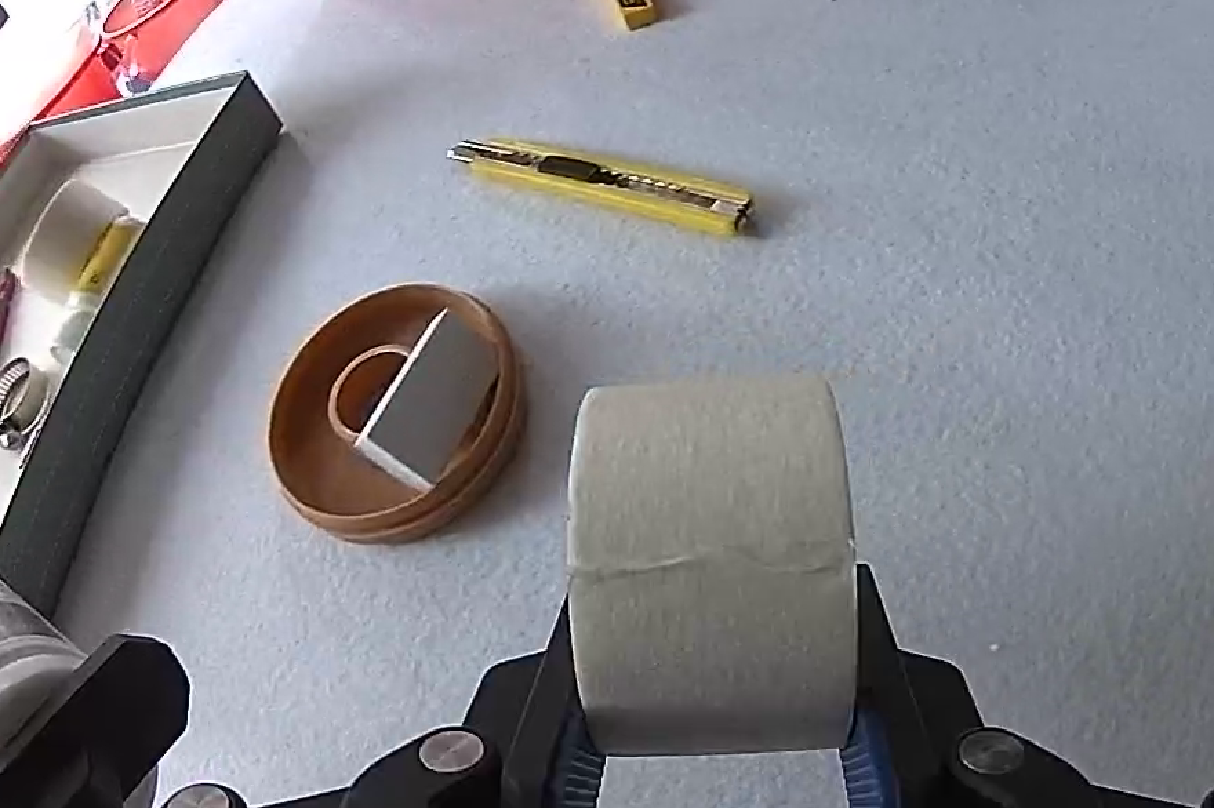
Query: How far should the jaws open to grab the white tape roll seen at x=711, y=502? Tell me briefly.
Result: Probably around 1.2 inches.
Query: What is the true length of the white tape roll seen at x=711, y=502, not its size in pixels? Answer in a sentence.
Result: It's 1.7 inches long.
